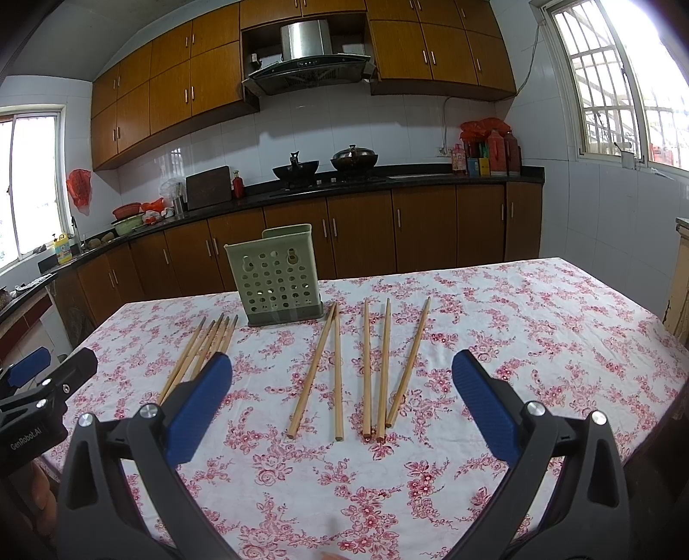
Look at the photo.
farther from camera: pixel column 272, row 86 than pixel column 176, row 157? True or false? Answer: false
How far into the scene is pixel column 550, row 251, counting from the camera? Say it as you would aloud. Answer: five feet
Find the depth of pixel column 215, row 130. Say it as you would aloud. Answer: six feet
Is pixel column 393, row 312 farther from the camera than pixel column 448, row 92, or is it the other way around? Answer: pixel column 448, row 92
